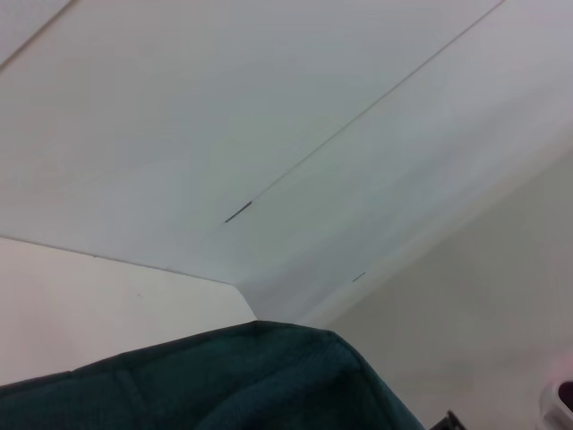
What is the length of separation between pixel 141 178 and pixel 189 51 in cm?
15.0

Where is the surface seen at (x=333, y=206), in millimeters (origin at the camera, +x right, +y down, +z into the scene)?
(84, -18, 866)

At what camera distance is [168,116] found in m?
0.465

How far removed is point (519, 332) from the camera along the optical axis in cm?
154.0

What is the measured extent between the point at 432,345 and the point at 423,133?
94.4 centimetres

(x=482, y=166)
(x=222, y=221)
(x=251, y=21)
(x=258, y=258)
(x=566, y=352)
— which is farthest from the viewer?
(x=566, y=352)

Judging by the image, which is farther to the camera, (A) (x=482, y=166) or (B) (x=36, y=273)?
(A) (x=482, y=166)

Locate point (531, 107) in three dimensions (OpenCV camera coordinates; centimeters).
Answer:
(45.5, -20.2, 100.1)

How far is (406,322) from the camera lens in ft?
5.294

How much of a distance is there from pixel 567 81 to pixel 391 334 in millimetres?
883

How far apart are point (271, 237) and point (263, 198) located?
0.471 ft

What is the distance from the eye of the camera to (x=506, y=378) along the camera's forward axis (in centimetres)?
153.6

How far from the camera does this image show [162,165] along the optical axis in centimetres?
52.0

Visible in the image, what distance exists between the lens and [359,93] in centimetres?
61.1

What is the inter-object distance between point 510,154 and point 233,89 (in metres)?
0.909

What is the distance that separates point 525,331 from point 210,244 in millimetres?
1153

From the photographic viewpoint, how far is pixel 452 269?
1.605 metres

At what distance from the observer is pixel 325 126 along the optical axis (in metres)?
0.632

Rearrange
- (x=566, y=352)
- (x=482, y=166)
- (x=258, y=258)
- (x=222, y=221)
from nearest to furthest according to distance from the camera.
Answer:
1. (x=222, y=221)
2. (x=258, y=258)
3. (x=482, y=166)
4. (x=566, y=352)

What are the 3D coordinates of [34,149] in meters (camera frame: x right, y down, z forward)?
(-0.184, -0.051, 0.412)

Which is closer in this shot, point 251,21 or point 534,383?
point 251,21

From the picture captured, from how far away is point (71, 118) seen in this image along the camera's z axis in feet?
1.335

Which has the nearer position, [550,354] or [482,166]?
[482,166]
